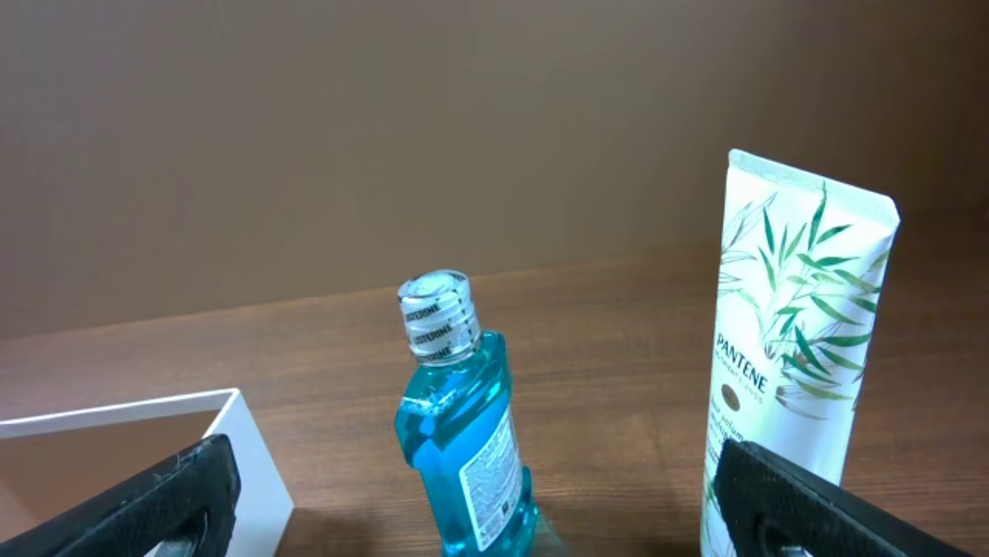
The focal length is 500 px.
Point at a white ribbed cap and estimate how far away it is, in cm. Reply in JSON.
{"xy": [435, 294], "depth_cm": 20.5}
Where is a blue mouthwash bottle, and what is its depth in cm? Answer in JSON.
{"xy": [455, 427], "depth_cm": 21.0}
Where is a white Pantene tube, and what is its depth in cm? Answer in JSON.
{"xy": [808, 232], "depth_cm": 14.8}
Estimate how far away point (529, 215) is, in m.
0.60
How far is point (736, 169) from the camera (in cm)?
18.5
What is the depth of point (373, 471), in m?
0.36
